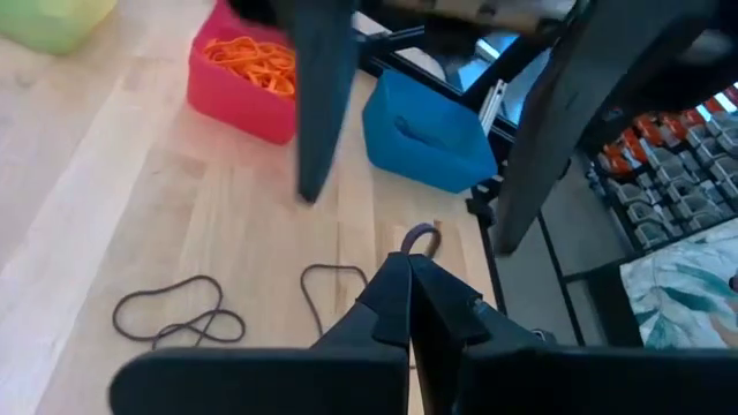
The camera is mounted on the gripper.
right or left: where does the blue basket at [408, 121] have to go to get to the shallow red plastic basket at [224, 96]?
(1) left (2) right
(1) left
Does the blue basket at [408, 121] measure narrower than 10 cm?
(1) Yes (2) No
(2) No
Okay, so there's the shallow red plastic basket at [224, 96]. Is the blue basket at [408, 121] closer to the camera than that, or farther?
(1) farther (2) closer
(1) farther
